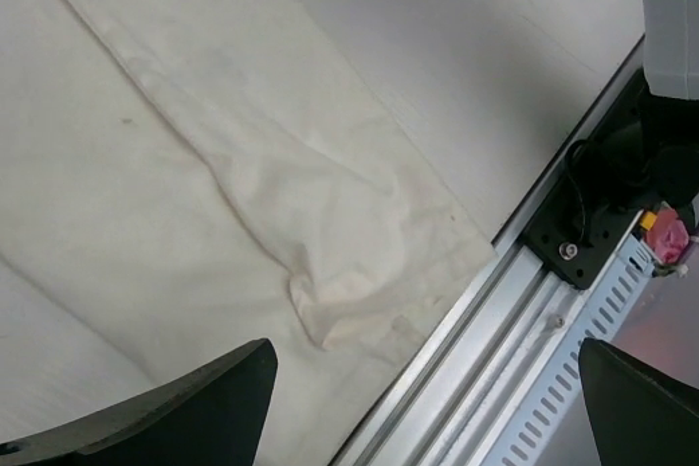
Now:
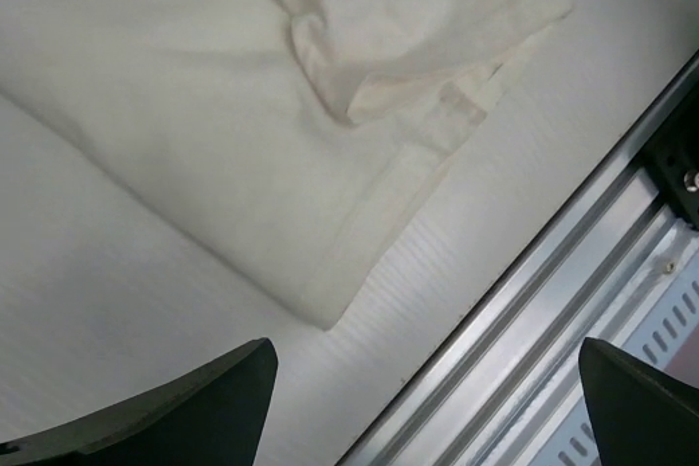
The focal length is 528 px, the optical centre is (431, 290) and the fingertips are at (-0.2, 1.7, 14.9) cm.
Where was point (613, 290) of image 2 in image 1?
[515, 345]
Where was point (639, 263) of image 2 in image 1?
[533, 321]
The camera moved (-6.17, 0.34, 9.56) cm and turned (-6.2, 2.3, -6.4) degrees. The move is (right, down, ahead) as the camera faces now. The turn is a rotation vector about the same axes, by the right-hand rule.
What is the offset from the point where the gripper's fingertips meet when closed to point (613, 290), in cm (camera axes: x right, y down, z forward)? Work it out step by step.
Match in image 1: (515, 345)
Lens distortion: small
With the camera's turn undone = (515, 345) rotated by (6.2, -2.3, 6.4) degrees = (490, 295)
Disparity in x = 490 - 613 = -123 px
Pixels from centre = 490 - 431 = 59 px
Depth = (focal length * move right - pixels from centre * move ahead) / disparity = (528 * (-6.17) - 59 * 9.56) / (-123) = (-3257.76 - 564.04) / (-123) = -3821.8 / (-123) = 31.1 cm
Right of the camera = (x - centre x) * depth / focal length = (613 - 431) * 31.1 / 528 = 10.7 cm
Down from the camera = (y - centre y) * depth / focal length = (290 - 290) * 31.1 / 528 = 0.0 cm
From the fingertips = (right, down, depth) - fingertips = (10.7, 0.0, 31.1) - (-0.2, 1.7, 14.9) = (10.9, -1.7, 16.2) cm
Would closing now pinch that exact spot? no
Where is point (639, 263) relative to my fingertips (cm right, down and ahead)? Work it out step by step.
Match in image 1: (533, 321)
Lens distortion: small
With the camera's turn undone = (533, 321) rotated by (6.2, -2.3, 6.4) degrees = (510, 274)
Disparity in x = 510 - 639 = -129 px
Pixels from centre = 510 - 431 = 79 px
Depth = (focal length * move right - pixels from centre * move ahead) / disparity = (528 * (-6.17) - 79 * 9.56) / (-129) = (-3257.76 - 755.24) / (-129) = -4013 / (-129) = 31.1 cm
Right of the camera = (x - centre x) * depth / focal length = (639 - 431) * 31.1 / 528 = 12.3 cm
Down from the camera = (y - centre y) * depth / focal length = (263 - 290) * 31.1 / 528 = -1.6 cm
From the fingertips = (right, down, depth) - fingertips = (12.3, -1.6, 31.1) - (-0.2, 1.7, 14.9) = (12.5, -3.3, 16.2) cm
Would closing now pinch that exact spot? no
